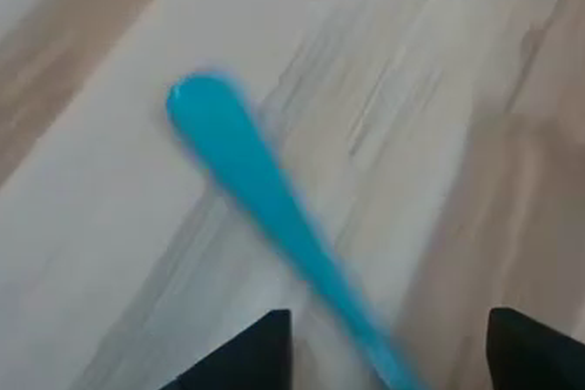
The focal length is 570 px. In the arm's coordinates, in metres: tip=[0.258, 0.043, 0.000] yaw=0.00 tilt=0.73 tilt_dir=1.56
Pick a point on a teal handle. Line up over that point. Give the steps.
Teal handle: pixel (213, 117)
Where the gripper would land: (387, 345)
Error right in the image ≈ -0.041 m
Error up in the image ≈ 0.055 m
Image right, in the arm's axes = (cos(yaw), sin(yaw)) = (cos(0.00), sin(0.00)) = (1.000, 0.000)
Image up, in the arm's axes = (-sin(yaw), cos(yaw)) = (0.000, 1.000)
Move = error right × image right + error up × image up = -0.041 × (1.000, 0.000) + 0.055 × (0.000, 1.000) = (-0.041, 0.055) m
New position = tip + move = (0.258, 0.043) + (-0.041, 0.055) = (0.217, 0.098) m
Length of the move = √((-0.041)² + 0.055²) = 0.069 m
Lined up to begin with (within 0.02 m)? 0.069 ≥ 0.02, so no
